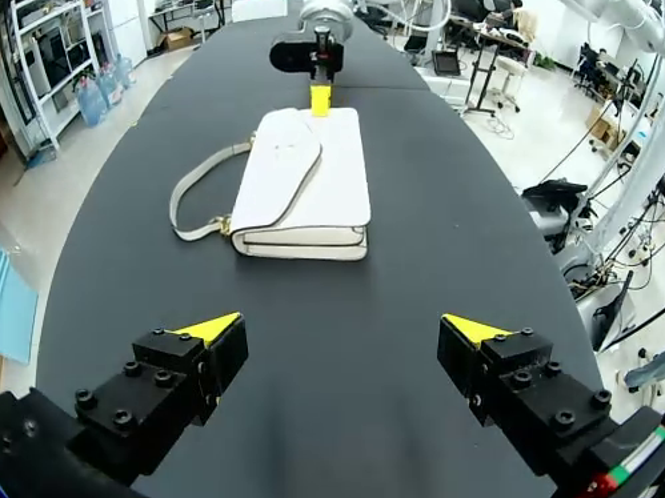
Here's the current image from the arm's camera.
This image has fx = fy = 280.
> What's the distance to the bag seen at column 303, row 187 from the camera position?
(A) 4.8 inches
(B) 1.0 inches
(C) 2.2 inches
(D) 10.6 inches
D
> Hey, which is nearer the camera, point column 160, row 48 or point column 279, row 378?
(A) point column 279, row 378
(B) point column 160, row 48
A
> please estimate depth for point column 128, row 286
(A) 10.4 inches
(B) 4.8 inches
A
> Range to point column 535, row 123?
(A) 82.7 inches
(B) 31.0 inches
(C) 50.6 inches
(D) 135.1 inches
A
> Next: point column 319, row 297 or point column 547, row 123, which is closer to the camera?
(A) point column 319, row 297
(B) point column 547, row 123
A
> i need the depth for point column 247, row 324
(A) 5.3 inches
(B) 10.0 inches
B
